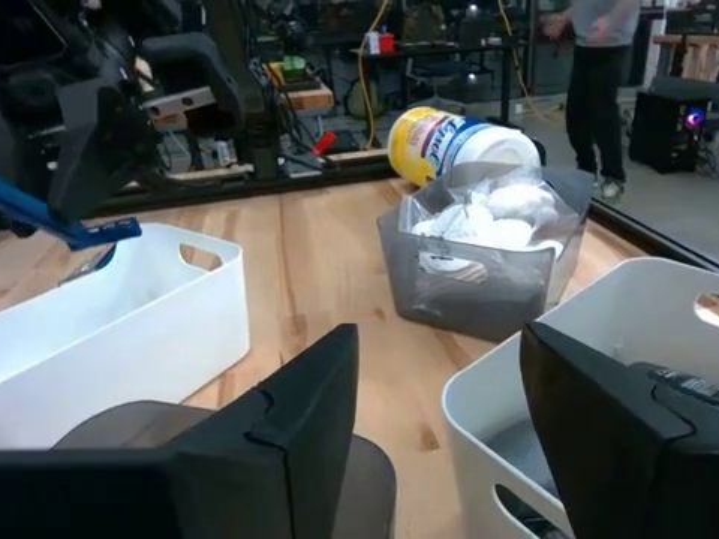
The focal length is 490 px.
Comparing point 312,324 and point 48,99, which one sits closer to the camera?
point 48,99

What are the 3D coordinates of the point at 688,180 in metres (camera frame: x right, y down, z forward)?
(2.241, -0.608, 3.114)

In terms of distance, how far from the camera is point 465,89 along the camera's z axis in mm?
4549

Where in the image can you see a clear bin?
(481, 253)

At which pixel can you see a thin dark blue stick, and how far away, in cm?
[9, 195], 21.6 cm

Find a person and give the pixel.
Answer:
(602,60)

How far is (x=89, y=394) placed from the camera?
0.287 metres

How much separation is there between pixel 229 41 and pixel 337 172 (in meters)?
0.229

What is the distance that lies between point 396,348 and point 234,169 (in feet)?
1.684

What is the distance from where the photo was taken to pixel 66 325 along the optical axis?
379 millimetres

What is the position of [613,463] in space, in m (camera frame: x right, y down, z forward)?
(0.037, 0.028, 0.067)

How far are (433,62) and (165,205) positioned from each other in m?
4.181

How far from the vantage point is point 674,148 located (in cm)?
323.0

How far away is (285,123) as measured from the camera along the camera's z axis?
708 mm

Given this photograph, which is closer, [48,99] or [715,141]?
[48,99]

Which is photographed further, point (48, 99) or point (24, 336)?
point (24, 336)

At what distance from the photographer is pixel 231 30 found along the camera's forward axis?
2.013 feet

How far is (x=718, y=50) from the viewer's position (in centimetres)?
317.8

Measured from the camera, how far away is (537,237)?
42.7cm

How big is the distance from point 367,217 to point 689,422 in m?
0.566
